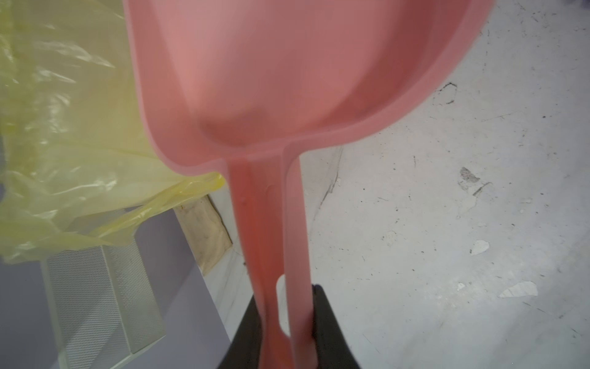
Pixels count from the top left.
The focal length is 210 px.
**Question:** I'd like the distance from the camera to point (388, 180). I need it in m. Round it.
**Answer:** 0.26m.

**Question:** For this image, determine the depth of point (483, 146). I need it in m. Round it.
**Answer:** 0.21m.

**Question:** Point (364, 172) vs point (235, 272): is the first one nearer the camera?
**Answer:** Yep.

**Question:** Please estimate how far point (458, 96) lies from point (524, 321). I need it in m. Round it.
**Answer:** 0.22m.

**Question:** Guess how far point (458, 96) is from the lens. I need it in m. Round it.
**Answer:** 0.22m.

